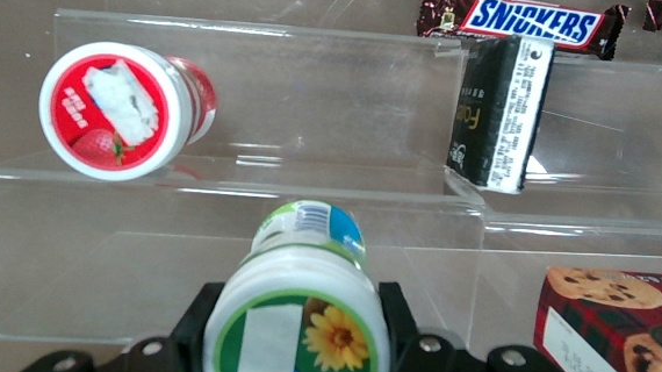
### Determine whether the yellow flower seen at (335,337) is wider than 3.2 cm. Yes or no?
no

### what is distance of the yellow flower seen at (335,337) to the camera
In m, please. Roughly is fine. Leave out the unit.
0.12

